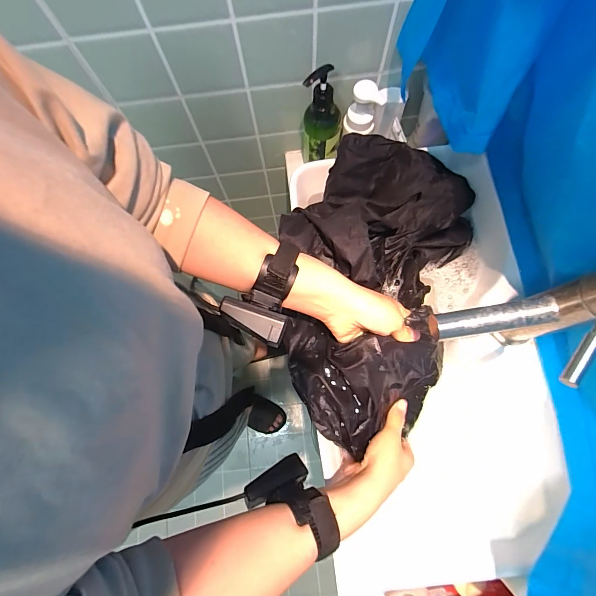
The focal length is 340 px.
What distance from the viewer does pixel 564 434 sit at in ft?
1.24

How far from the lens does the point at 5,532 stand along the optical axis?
14.4 cm

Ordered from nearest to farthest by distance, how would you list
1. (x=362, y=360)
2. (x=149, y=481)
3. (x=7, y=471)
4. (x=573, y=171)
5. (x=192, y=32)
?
(x=7, y=471) → (x=149, y=481) → (x=573, y=171) → (x=362, y=360) → (x=192, y=32)

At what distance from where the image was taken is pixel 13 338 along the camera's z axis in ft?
0.52

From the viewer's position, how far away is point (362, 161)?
452mm

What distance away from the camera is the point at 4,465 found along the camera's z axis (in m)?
0.15

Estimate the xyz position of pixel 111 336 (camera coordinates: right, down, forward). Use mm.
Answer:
(-107, 22, 195)

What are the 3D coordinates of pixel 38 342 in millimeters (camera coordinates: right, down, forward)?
(-128, 22, 167)

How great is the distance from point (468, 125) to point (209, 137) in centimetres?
42.4

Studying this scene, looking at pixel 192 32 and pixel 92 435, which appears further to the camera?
pixel 192 32

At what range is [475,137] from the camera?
393 mm

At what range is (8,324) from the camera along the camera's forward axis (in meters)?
0.16

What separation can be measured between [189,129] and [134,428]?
532mm

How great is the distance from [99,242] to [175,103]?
0.44 m

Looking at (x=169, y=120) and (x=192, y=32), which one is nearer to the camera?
(x=192, y=32)

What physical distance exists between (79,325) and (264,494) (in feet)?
0.88

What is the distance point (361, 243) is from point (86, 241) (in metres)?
0.29

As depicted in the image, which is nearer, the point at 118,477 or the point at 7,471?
the point at 7,471

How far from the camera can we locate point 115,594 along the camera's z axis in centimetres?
21.4

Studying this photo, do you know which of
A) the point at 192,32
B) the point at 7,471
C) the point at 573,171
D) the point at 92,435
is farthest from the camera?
the point at 192,32

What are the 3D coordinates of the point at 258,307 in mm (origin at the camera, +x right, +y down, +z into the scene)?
(-40, 9, 342)

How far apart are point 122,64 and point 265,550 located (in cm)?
59.1

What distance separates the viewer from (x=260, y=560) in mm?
274
